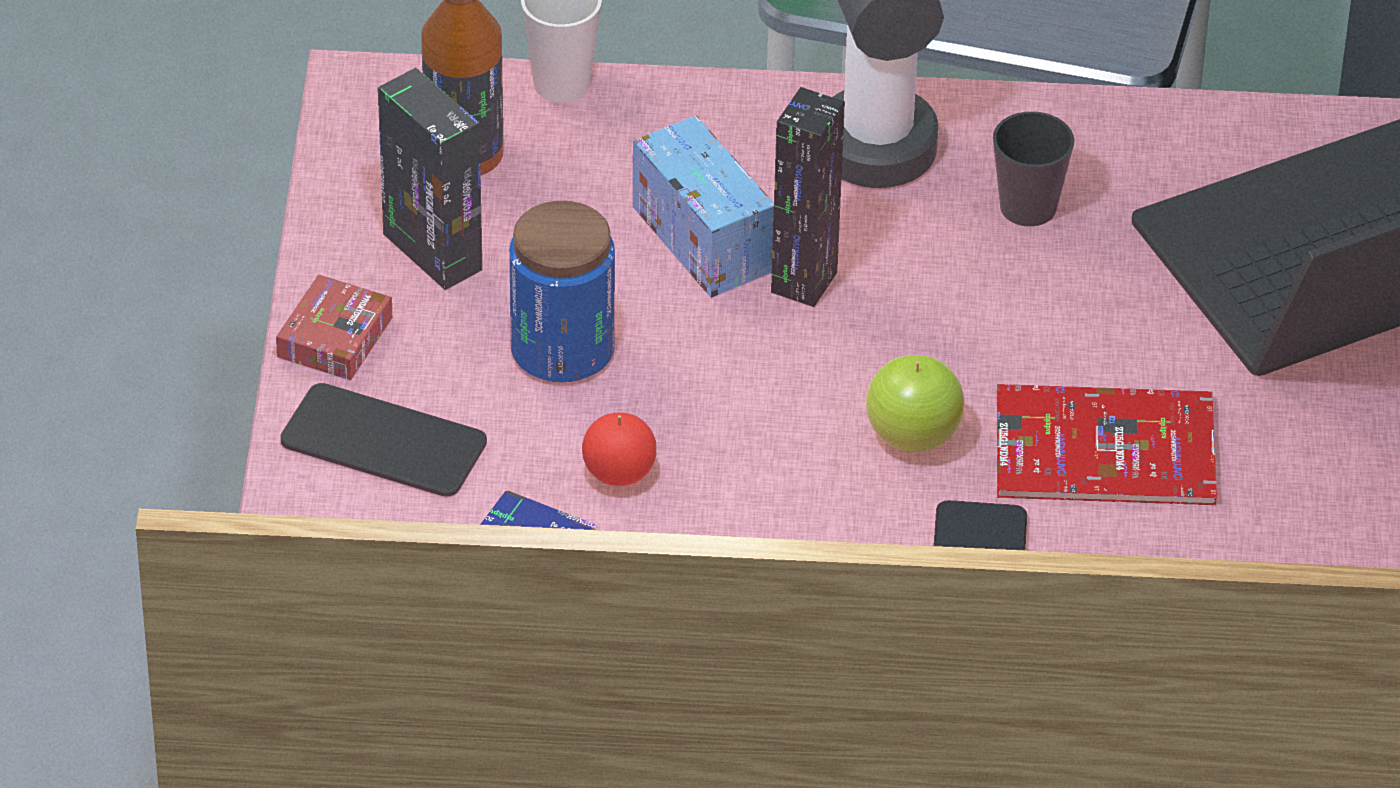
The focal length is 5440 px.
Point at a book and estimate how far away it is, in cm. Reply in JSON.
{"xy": [1105, 444], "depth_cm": 453.5}
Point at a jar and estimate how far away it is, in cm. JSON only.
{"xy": [562, 291], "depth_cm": 450.6}
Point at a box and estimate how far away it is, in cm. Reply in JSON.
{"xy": [430, 178], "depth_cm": 458.9}
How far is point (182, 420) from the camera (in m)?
5.815
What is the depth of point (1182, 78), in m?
6.031
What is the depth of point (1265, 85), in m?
6.212
